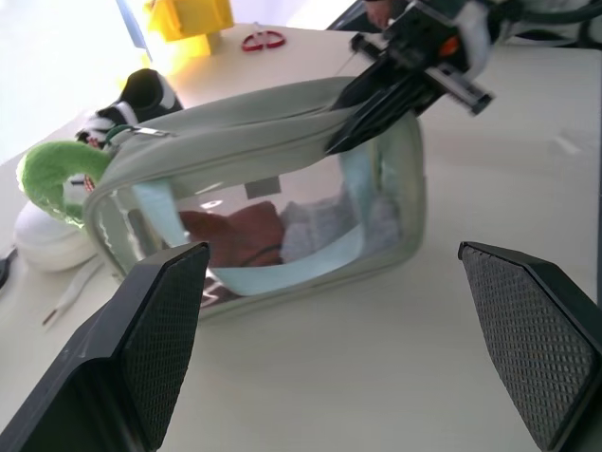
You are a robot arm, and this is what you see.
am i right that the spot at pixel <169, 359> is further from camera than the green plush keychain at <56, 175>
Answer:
No.
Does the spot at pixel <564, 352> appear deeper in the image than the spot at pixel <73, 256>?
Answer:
No.
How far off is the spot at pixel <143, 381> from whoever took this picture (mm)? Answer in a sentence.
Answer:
The spot at pixel <143, 381> sits about 64 mm away.
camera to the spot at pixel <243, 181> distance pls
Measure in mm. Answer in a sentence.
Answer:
It's roughly 248 mm from the lens.
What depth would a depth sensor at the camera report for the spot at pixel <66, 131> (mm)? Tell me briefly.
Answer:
Around 618 mm.
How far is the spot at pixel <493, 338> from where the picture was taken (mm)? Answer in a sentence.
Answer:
I'd say 86 mm.
